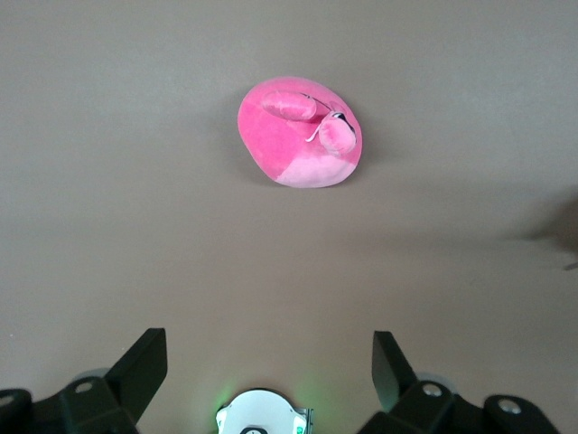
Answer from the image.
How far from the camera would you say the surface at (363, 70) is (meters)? 0.54 meters
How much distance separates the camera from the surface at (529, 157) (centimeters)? 55 centimeters
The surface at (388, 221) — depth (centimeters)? 59 centimeters
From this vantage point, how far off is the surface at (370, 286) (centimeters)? 62 centimeters
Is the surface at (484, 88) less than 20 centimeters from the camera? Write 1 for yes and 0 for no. 0
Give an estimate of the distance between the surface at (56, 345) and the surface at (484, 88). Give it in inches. 36 inches
